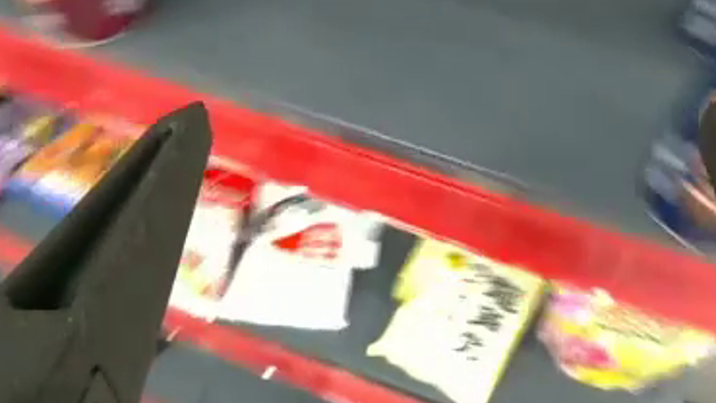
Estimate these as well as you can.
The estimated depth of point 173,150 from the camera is 0.106 metres.
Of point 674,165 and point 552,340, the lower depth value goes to point 674,165.
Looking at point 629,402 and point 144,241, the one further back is point 629,402.
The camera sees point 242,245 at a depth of 0.782 metres.
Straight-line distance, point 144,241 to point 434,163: 0.259 metres.
